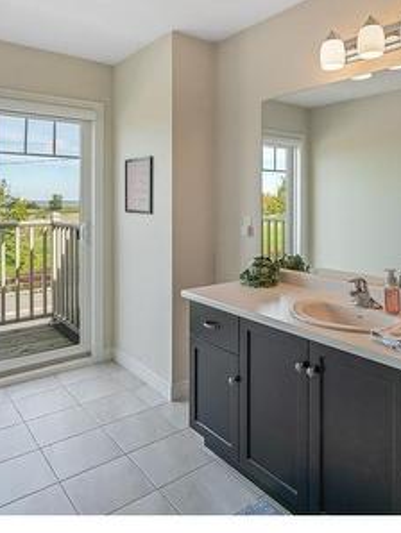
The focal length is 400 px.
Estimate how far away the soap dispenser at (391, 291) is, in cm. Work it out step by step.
Edges: (392, 268), (392, 315)
Real size ≈ 20.0 cm
Size in the image = 315 − 268 = 47 px
Depth = focal length × real size ÷ size in the image = 400 × 20.0 ÷ 47 = 170.2 cm
